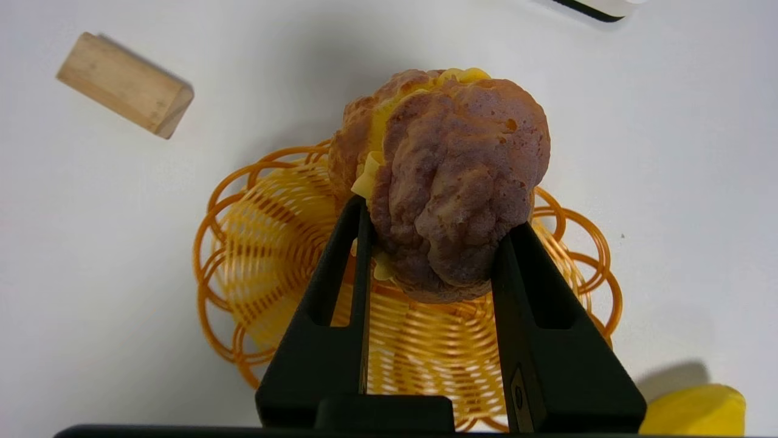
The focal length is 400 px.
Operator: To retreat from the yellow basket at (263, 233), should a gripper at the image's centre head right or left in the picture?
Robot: Right.
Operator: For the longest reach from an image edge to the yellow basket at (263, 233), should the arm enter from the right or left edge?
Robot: Right.
